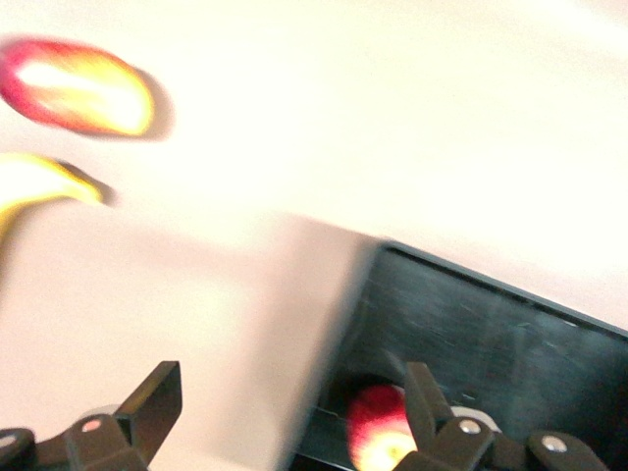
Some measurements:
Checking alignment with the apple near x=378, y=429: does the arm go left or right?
right

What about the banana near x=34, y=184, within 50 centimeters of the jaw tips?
yes

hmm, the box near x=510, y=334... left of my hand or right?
right

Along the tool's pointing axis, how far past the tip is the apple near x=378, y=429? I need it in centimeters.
11.9 centimeters

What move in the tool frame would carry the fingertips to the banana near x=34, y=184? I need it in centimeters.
left 22.7 centimeters; up 9.4 centimeters; forward 16.0 centimeters

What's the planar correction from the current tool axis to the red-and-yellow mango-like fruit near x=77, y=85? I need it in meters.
left 0.166 meters; up 0.164 meters

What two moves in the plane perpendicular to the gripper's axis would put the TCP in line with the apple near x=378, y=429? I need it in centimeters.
right 5.7 centimeters; down 9.5 centimeters

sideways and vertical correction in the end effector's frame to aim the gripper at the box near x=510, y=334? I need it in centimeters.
right 18.6 centimeters; down 3.9 centimeters

